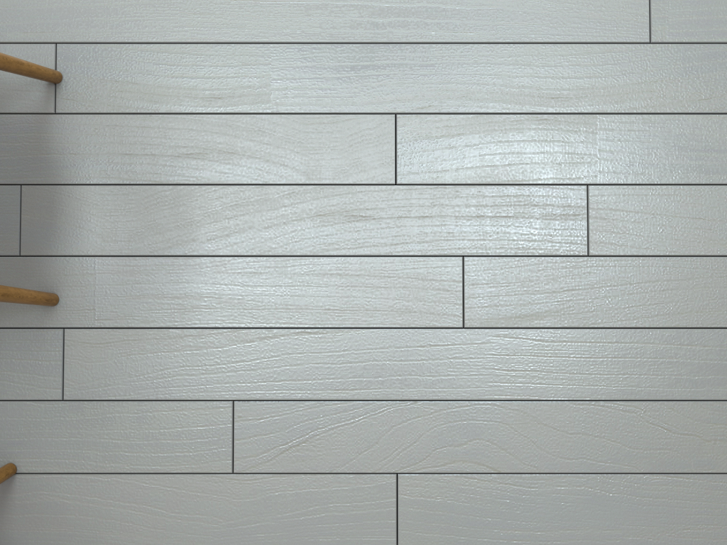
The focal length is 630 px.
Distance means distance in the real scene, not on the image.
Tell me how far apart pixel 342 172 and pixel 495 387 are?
1.57ft

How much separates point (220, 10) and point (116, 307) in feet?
1.89

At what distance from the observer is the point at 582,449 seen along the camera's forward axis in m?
1.14

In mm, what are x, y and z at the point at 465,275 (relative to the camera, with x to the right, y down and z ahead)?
(186, 40, 1146)

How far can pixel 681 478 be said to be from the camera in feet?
3.72

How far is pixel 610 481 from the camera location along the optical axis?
1135mm

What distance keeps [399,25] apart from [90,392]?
0.88 m

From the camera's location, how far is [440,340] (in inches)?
45.0

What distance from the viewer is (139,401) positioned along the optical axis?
114 cm

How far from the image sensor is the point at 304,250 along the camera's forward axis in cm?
115

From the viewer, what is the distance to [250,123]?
1.15 m

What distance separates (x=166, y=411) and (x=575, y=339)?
0.75 meters

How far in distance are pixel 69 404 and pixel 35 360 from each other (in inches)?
3.9

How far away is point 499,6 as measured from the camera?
3.81ft

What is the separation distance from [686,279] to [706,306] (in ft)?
0.20

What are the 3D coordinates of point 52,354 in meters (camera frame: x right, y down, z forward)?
(-0.56, 0.18, 1.14)

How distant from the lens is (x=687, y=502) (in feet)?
3.72

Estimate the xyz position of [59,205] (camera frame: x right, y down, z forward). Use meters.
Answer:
(-0.55, -0.09, 1.15)
